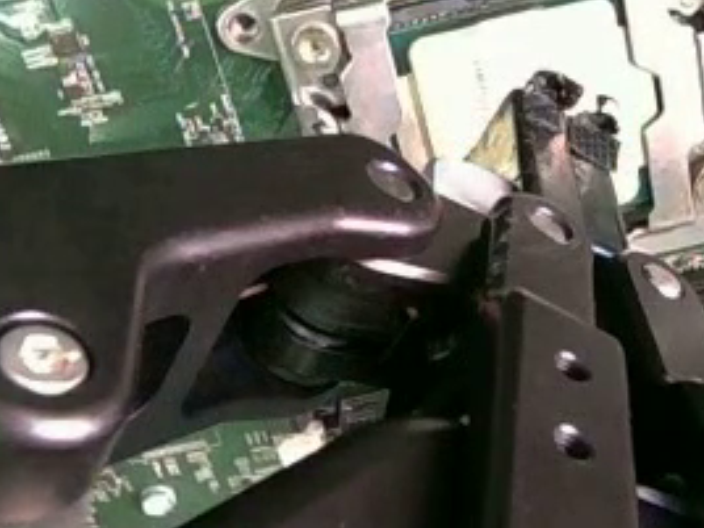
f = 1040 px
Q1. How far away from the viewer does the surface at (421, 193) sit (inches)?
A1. It's roughly 4.6 inches from the lens.

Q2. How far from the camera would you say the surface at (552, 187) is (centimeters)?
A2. Roughly 14.9 centimeters.

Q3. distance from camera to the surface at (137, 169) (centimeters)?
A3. 9.9 centimeters from the camera.

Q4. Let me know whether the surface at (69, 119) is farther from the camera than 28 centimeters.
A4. no

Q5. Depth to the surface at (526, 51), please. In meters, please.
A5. About 0.185 meters from the camera.

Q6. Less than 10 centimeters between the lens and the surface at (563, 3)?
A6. no

